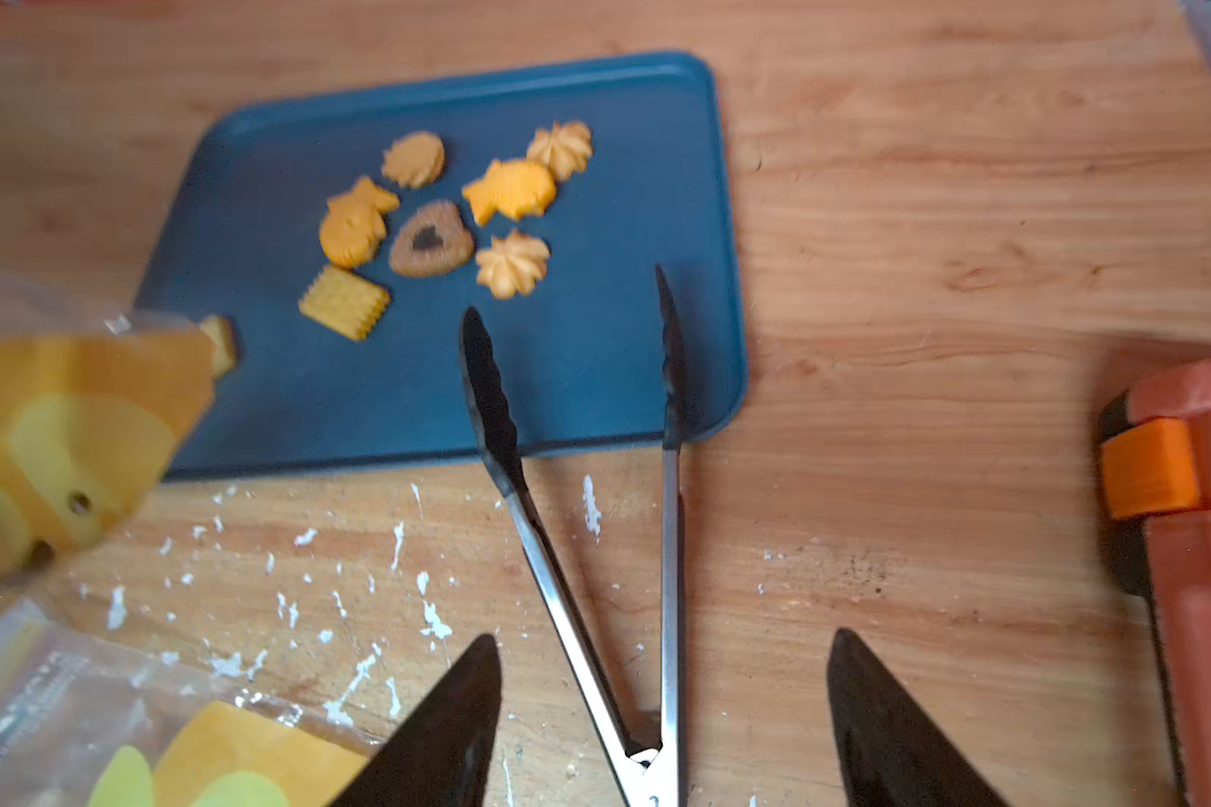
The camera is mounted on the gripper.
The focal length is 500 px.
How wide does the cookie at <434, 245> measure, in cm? About 5.0 centimeters, judging by the image.
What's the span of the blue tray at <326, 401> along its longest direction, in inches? About 15.3 inches, I think.
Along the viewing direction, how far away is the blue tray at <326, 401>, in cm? 28.7 centimeters or so.
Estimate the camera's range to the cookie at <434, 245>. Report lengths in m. It's 0.308 meters away.
